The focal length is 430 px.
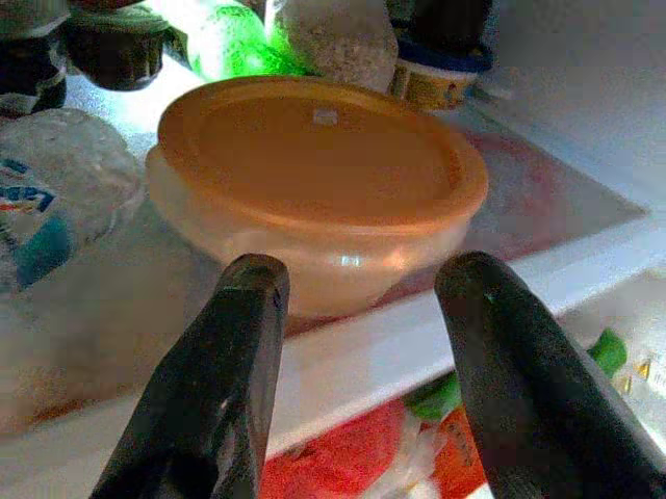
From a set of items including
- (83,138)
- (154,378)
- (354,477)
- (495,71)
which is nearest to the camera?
(154,378)

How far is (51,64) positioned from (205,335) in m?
0.25

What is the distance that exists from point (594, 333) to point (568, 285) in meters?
0.18

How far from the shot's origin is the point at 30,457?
0.11 metres

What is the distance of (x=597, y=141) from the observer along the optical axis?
1.116ft

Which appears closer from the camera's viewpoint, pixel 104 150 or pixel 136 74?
pixel 104 150

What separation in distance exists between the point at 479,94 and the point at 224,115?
0.31m

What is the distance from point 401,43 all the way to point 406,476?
0.33 metres

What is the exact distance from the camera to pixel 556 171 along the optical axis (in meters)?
0.35

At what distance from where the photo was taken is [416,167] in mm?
186

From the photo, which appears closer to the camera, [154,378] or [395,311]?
[154,378]

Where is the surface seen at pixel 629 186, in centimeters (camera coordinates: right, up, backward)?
(22.7, 4.7, -32.7)

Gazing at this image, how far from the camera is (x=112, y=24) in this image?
0.27m

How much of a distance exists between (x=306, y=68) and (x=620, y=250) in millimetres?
241

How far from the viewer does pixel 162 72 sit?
316 millimetres

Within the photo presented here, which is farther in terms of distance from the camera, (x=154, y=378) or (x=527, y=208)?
(x=527, y=208)

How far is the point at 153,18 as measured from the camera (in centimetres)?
29.0

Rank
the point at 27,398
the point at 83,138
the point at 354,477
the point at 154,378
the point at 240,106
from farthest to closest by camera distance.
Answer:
the point at 354,477, the point at 240,106, the point at 83,138, the point at 27,398, the point at 154,378

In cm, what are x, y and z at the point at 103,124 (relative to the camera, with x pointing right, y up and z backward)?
(-9.7, 5.2, -17.6)

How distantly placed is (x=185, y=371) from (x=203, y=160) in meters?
0.10

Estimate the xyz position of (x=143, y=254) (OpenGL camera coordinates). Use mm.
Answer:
(-80, -3, -176)

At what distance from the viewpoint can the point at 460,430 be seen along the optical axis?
0.32m

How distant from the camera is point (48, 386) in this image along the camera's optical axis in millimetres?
127
